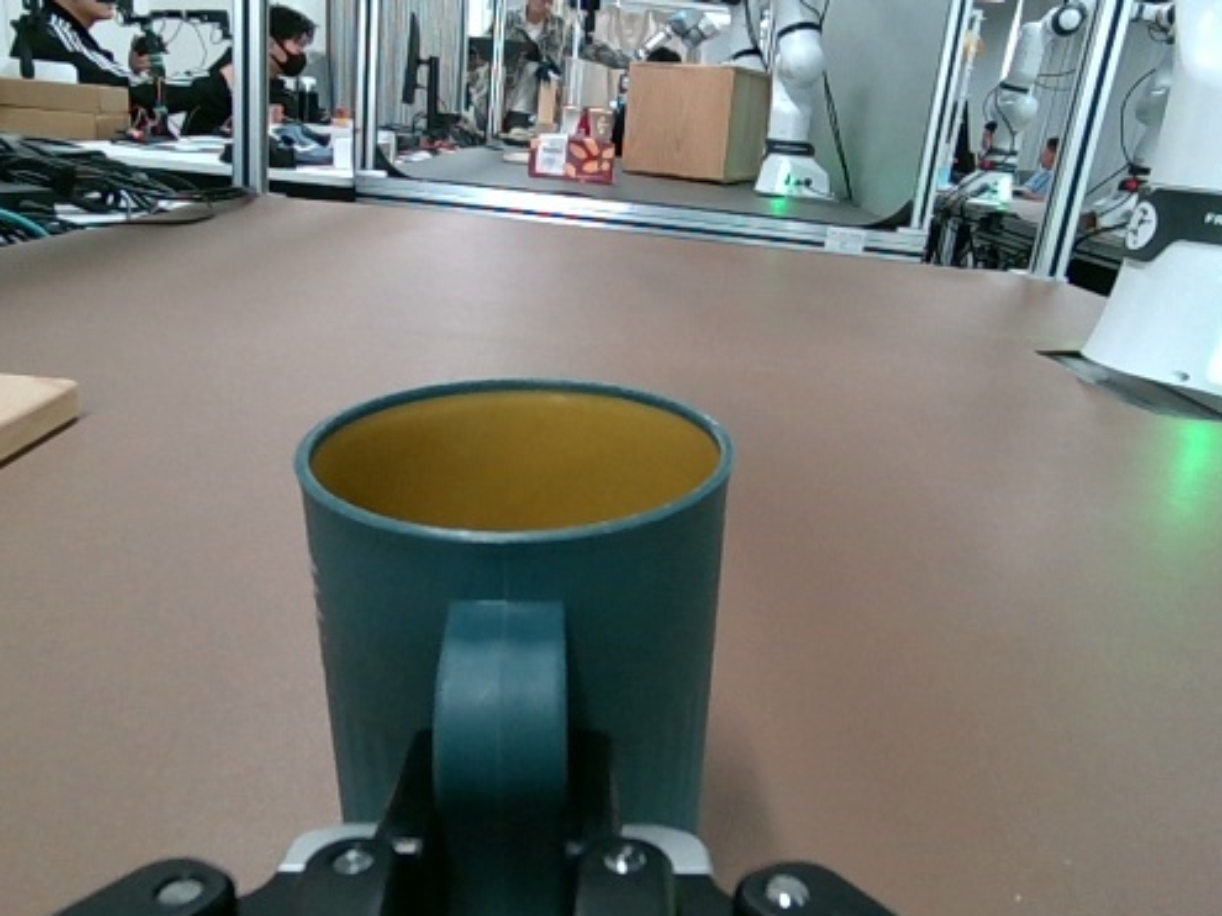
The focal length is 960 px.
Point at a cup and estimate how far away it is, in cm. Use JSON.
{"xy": [517, 537], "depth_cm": 14.1}
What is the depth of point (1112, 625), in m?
0.34
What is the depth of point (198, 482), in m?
0.39
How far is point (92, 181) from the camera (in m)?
1.12
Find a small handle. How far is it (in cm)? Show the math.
Pixel: (499, 729)
Edges: (438, 803), (564, 803)
Apparent span = 564 − 438 = 126 px
True span ≈ 1.6 cm
Depth = focal length × true span ÷ apparent span = 960 × 1.6 ÷ 126 = 12.2 cm
